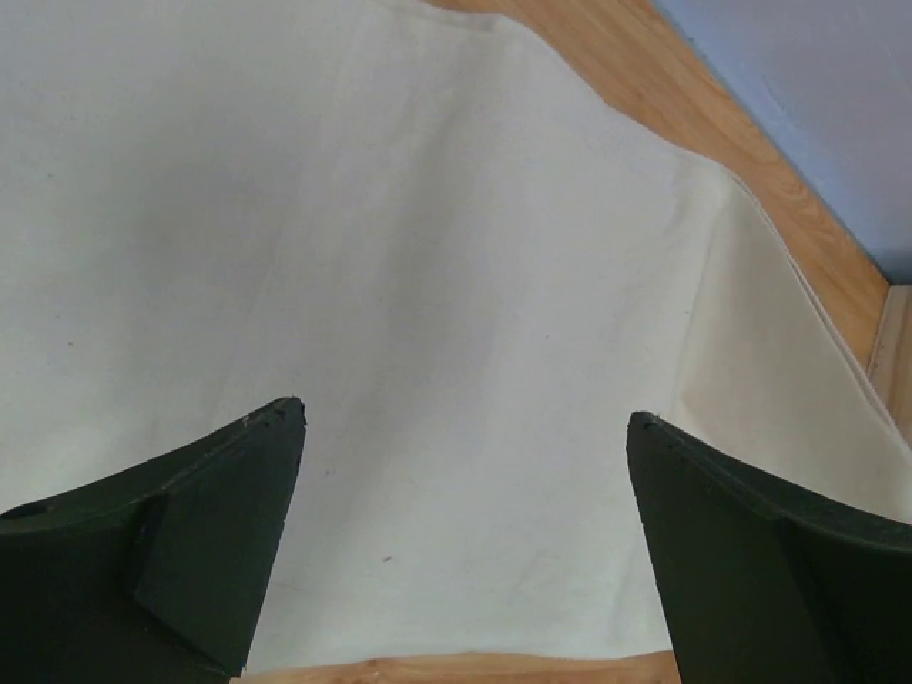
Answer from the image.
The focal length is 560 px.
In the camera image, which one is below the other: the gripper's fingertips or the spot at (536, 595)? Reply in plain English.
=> In the camera image, the spot at (536, 595) is below the gripper's fingertips.
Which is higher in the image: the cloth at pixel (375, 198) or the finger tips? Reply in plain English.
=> The cloth at pixel (375, 198) is higher in the image.
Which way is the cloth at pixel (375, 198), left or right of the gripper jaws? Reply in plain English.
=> I'd say left.
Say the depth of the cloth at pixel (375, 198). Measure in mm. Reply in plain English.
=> Looks like 258mm.
